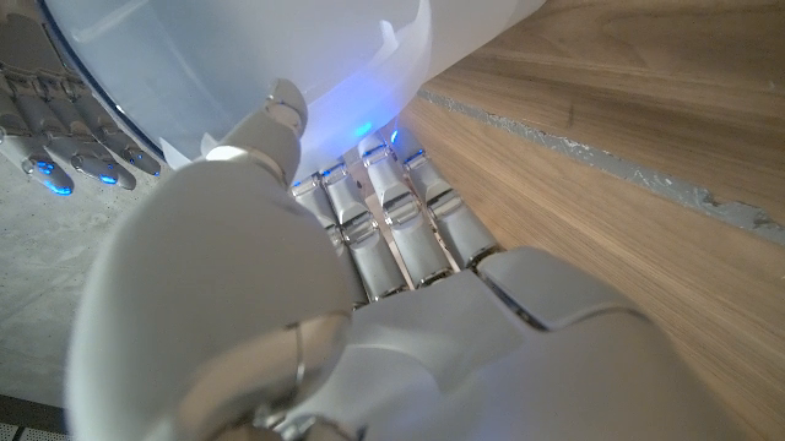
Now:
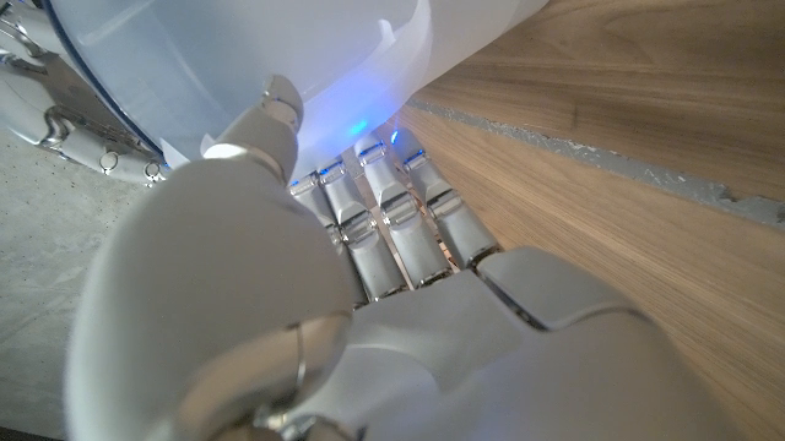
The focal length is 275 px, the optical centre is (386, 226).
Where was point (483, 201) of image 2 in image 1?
[481, 192]
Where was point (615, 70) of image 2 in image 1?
[610, 71]
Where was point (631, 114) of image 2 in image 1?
[623, 116]
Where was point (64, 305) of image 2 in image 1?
[68, 282]
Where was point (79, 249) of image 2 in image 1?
[80, 228]
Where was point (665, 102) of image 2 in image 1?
[656, 106]
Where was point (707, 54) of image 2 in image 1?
[697, 62]
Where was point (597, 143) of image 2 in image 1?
[591, 142]
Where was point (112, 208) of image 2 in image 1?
[112, 188]
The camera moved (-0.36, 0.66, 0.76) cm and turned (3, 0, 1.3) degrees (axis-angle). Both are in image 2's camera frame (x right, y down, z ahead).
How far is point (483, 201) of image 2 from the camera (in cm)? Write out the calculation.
In image 1: (481, 192)
Lens distortion: small
Without the rotation = (481, 192) rotated by (-3, 0, -1.3) degrees = (480, 204)
Disparity in x = 480 - 483 = -3 px, too small to triangulate
Depth by eye ≈ 48.8 cm
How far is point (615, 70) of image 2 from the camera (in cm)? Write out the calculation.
In image 1: (610, 71)
Lens distortion: small, but non-square pixels can throw off triangulation
Depth by eye ≈ 19.8 cm
